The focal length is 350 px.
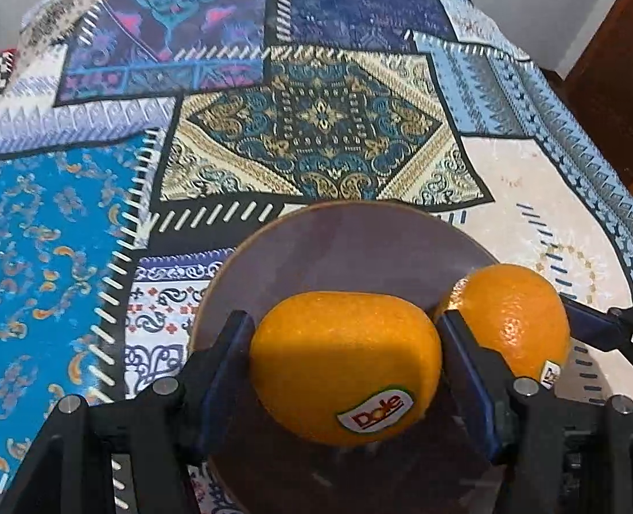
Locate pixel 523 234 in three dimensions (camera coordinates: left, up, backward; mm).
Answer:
(-148, 14, -222)

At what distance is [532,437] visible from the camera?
5.6cm

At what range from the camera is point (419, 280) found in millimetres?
191

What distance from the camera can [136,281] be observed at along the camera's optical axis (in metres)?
0.17

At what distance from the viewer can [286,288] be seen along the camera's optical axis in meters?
0.17

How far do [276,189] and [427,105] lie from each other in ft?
0.57

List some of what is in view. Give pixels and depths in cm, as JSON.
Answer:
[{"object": "dark purple plate", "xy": [347, 246], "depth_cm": 19.0}, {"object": "patchwork cloth", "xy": [318, 126], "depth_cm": 25.8}, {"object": "orange", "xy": [344, 367], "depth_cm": 9.0}]

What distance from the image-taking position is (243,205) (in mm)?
203

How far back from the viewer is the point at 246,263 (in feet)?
0.55

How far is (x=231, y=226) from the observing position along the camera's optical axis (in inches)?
7.65

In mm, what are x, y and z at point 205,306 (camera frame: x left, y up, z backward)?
(48, -22, -148)

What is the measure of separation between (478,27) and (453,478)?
469 mm

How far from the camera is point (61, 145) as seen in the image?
0.23 metres

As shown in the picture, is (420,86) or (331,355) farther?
(420,86)

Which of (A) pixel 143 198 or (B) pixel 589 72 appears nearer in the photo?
(A) pixel 143 198
